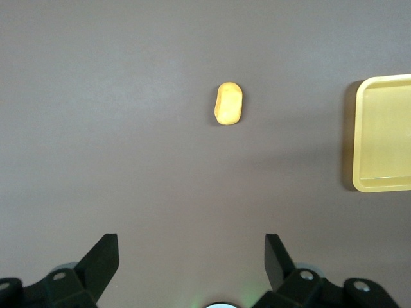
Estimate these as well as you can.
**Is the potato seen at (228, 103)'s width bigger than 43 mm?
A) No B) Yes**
B) Yes

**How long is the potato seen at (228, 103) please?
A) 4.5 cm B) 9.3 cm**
B) 9.3 cm

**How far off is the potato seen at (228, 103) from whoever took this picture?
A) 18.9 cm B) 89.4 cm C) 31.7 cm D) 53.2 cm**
D) 53.2 cm

